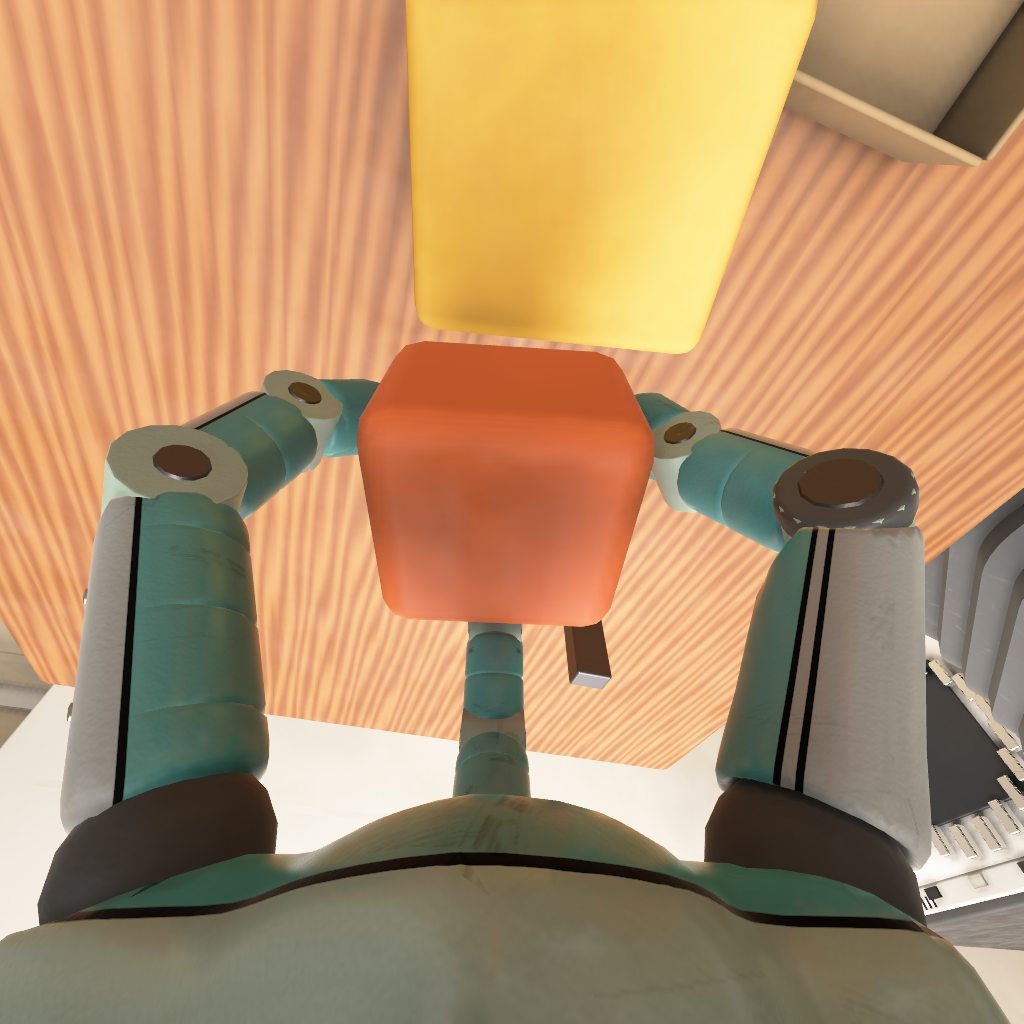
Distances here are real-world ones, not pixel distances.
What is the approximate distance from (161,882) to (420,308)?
0.17 meters

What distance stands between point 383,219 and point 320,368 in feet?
0.31

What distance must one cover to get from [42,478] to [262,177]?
0.937 feet

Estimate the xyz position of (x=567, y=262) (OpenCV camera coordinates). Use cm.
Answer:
(1.9, -8.4, 15.5)

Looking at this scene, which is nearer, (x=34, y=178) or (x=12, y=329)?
(x=34, y=178)

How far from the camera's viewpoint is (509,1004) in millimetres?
20

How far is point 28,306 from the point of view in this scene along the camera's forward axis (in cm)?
25.9

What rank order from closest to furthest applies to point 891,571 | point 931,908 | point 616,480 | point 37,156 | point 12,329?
point 891,571 → point 616,480 → point 37,156 → point 12,329 → point 931,908

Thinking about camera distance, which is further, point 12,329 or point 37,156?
point 12,329

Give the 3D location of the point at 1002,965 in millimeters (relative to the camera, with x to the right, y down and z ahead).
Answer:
(1872, 1731, 1748)

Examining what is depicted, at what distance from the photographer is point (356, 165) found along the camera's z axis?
0.22 meters

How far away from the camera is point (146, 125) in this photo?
0.687 feet

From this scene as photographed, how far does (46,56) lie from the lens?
0.641 feet

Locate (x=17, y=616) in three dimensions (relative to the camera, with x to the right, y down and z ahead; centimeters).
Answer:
(-47.3, 10.0, 43.8)

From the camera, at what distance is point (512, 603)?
0.11m

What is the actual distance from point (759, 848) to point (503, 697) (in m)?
0.09

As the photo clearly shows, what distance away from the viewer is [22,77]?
199 millimetres

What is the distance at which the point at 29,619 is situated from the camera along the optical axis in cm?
44.1

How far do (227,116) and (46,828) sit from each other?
188.4 cm

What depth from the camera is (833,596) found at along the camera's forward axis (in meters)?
0.06

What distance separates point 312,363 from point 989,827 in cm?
164.6

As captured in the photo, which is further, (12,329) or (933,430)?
(933,430)

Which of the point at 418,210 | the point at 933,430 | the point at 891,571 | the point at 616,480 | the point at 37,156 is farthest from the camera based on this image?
the point at 933,430
